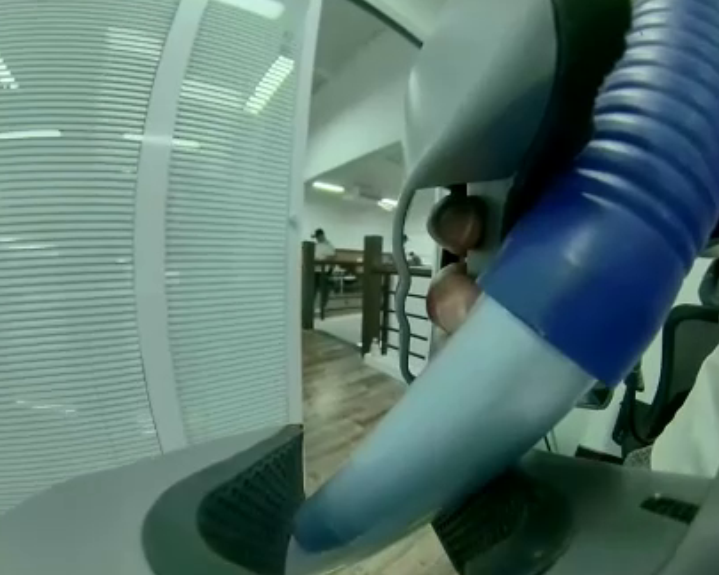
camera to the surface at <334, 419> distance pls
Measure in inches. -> Somewhere near 68.0 inches.
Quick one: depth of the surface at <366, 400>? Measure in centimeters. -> I'd estimate 200.3 centimeters.
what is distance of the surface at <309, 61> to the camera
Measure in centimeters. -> The depth is 89.4 centimeters.
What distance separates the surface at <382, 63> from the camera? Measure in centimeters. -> Maybe 237.4 centimeters.
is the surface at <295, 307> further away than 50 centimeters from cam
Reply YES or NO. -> YES
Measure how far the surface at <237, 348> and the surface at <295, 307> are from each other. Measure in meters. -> The distance is about 0.261 meters.
